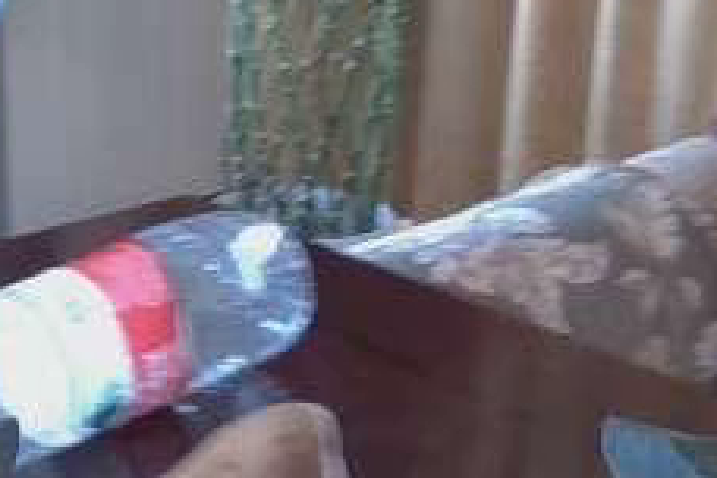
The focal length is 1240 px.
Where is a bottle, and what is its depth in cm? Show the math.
Location: (95, 341)
Edges: (9, 286), (73, 443)
Span in pixels = sqrt((73 - 9)^2 + (443 - 286)^2) = 170 px
Actual span: about 6.2 cm
Distance = focal length * actual span / span in pixels = 1240 * 6.2 / 170 = 45.2 cm
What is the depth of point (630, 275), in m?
1.341
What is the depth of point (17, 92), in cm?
266.8
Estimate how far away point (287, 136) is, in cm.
223.0
